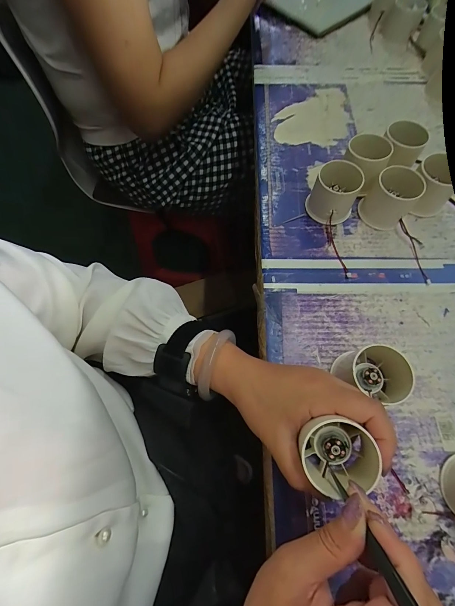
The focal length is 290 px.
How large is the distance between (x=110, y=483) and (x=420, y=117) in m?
0.596

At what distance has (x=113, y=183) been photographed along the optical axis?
605 millimetres

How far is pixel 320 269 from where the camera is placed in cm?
33.4

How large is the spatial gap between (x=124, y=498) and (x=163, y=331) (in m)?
0.136

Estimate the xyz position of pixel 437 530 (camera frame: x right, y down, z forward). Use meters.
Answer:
(0.175, 0.190, 0.238)

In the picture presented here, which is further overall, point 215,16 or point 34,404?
point 215,16

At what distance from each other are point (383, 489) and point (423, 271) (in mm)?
232

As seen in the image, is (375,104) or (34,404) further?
(375,104)

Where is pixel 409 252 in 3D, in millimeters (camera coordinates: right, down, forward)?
(217, -61, 341)

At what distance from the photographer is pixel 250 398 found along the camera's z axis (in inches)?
9.26

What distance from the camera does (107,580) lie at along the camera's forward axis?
0.183 m

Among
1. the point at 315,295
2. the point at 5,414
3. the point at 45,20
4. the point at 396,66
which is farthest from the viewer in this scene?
the point at 396,66

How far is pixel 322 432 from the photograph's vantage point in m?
0.224

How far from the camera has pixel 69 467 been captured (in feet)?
0.605

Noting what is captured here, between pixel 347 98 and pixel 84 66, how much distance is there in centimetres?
40.2

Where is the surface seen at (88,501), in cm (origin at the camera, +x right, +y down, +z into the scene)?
(-9.3, 13.3, 19.1)

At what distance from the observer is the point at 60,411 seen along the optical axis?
184 millimetres

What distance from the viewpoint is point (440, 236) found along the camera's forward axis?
34.8 cm

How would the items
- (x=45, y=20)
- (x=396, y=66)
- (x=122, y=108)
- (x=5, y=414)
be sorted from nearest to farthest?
(x=5, y=414), (x=45, y=20), (x=396, y=66), (x=122, y=108)

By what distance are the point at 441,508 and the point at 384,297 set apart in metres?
0.197

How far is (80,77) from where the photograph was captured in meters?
0.447

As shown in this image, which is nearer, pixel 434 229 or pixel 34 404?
pixel 34 404

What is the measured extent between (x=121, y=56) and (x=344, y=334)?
18.00 inches
